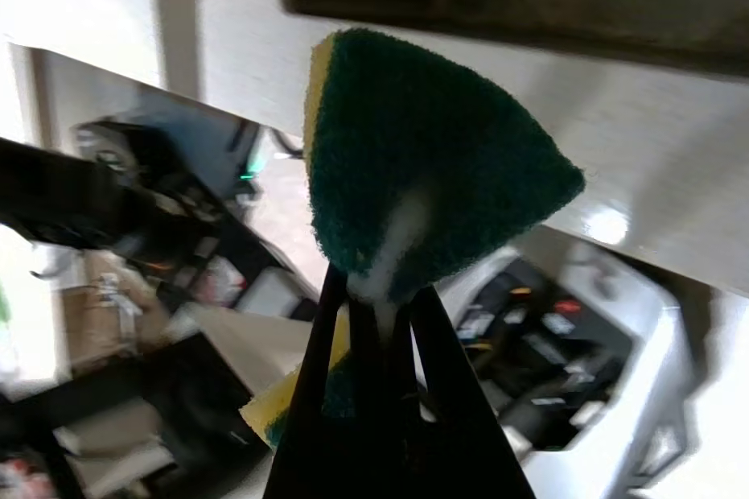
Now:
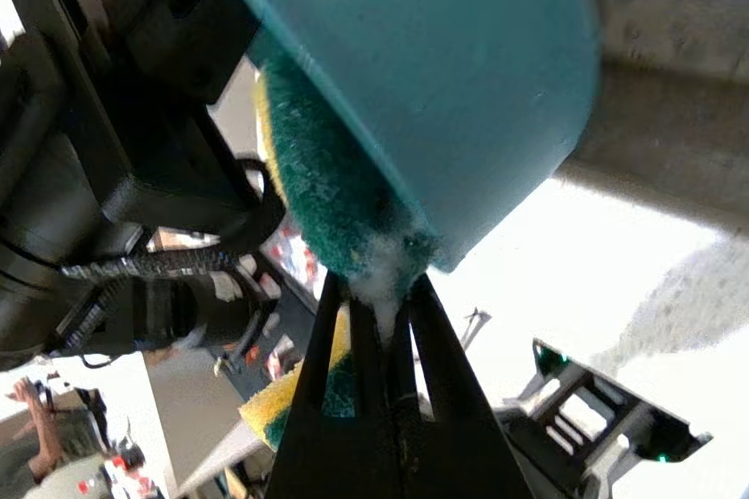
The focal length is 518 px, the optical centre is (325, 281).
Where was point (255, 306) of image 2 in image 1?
[196, 228]
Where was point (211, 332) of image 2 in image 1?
[153, 241]
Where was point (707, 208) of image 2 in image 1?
[540, 46]
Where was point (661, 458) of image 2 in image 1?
[553, 448]
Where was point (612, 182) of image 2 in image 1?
[482, 39]
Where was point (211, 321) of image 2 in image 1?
[154, 229]
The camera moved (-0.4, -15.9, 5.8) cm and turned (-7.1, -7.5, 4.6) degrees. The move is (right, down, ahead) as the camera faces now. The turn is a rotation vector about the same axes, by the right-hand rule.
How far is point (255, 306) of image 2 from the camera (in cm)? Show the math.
In image 1: (196, 228)
Lens distortion: small
Without the rotation = (196, 228) rotated by (7.1, 7.5, -4.6) degrees = (258, 172)
Parallax in y = 172 - 306 = -134 px
Pixels from centre = 172 - 281 = -109 px
Depth = (focal length * move down - pixels from centre * move ahead) / parallax = (518 * (-15.9) - (-109) * 5.8) / (-134) = (-8236.2 - (-632.2)) / (-134) = -7604 / (-134) = 56.7 cm
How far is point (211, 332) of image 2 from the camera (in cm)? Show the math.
In image 1: (153, 241)
Lens distortion: small
Without the rotation = (153, 241) rotated by (7.1, 7.5, -4.6) degrees = (218, 189)
Parallax in y = 189 - 332 = -143 px
Pixels from centre = 189 - 281 = -92 px
Depth = (focal length * move down - pixels from centre * move ahead) / parallax = (518 * (-15.9) - (-92) * 5.8) / (-143) = (-8236.2 - (-533.6)) / (-143) = -7702.6 / (-143) = 53.9 cm
